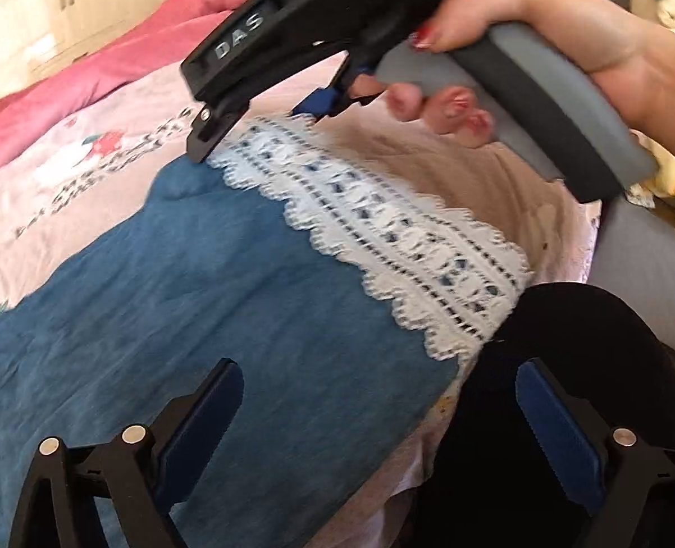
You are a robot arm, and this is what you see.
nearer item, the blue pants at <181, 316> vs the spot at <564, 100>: The spot at <564, 100>
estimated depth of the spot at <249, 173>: 0.193 metres
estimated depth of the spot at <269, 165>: 0.194 metres
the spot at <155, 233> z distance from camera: 0.182 metres
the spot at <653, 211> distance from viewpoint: 0.430 metres
